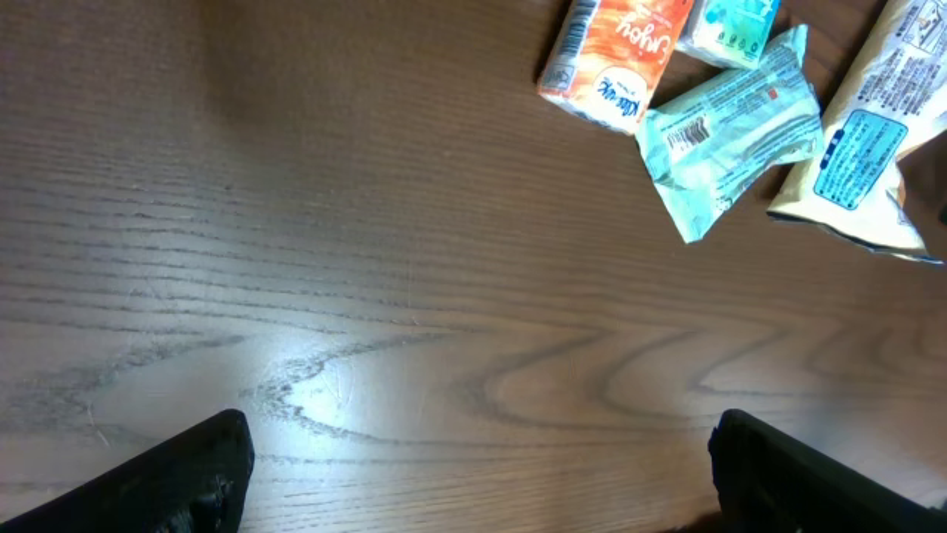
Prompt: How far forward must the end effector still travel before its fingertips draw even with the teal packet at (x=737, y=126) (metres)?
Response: Roughly 0.202 metres.

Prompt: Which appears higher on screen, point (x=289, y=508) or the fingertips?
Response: In the picture, the fingertips appear higher than point (x=289, y=508).

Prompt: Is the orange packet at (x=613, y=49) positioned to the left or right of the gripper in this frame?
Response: Hmm, right.

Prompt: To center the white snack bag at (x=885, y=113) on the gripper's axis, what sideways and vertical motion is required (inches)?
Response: Go 10.4 inches to the right and 1.1 inches up.

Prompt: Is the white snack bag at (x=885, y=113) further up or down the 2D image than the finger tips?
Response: In the 2D image, the white snack bag at (x=885, y=113) appears further up.

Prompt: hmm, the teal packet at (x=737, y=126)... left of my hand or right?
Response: For the teal packet at (x=737, y=126), it's right.

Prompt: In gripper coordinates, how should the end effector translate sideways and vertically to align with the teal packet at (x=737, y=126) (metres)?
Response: To center the teal packet at (x=737, y=126) on the tool axis, the gripper moves 0.145 metres to the right and 0.026 metres up.

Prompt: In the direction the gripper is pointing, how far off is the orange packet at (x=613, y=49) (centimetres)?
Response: 17.0 centimetres along the approach axis.

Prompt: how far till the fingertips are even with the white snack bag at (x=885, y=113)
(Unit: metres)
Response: 0.249 metres ahead.

